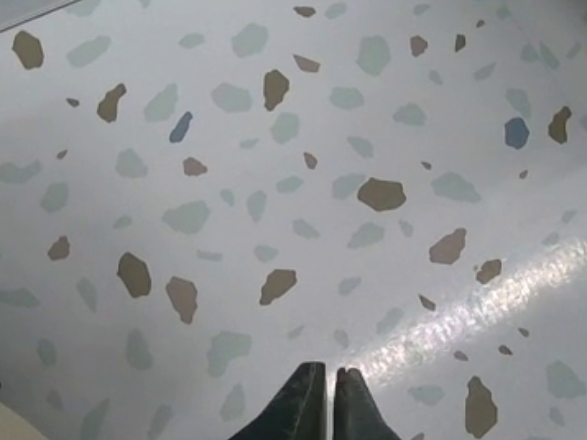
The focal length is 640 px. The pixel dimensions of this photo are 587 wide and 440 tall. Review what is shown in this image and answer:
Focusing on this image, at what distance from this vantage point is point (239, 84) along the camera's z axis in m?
0.307

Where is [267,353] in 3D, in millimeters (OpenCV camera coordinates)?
(-11, 56, 268)

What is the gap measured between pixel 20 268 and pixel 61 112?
2.88 inches

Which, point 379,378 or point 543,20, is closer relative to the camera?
point 379,378

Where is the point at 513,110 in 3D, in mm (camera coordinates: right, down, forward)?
(104, -52, 298)

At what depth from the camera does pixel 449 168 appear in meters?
0.291

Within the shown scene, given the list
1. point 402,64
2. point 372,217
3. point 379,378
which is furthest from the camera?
point 402,64

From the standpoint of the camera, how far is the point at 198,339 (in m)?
0.271

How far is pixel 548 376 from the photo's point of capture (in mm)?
260

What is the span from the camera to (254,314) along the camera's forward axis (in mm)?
274

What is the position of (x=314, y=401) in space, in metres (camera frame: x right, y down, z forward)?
(0.004, 0.033, 0.116)

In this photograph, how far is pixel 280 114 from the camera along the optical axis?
302 mm

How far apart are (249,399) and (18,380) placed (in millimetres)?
94

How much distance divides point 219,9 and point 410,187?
0.413 feet

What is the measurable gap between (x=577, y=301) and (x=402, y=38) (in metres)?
0.149

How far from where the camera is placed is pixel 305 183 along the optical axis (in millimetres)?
291

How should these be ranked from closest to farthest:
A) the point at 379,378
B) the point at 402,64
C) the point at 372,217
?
1. the point at 379,378
2. the point at 372,217
3. the point at 402,64

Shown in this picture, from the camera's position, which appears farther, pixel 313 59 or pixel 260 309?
pixel 313 59

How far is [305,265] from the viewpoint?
0.279 m

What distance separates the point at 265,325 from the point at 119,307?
0.062 m

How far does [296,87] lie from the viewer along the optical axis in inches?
12.02

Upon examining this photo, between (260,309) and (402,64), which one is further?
(402,64)

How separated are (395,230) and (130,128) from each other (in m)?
0.127
